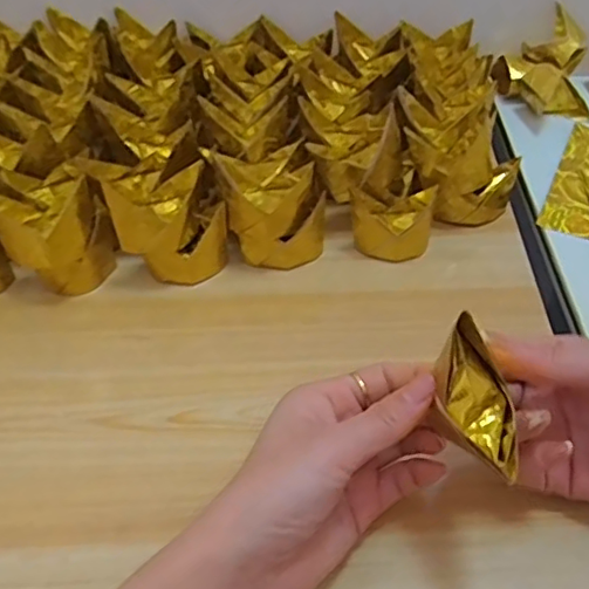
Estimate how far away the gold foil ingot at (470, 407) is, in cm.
26.3
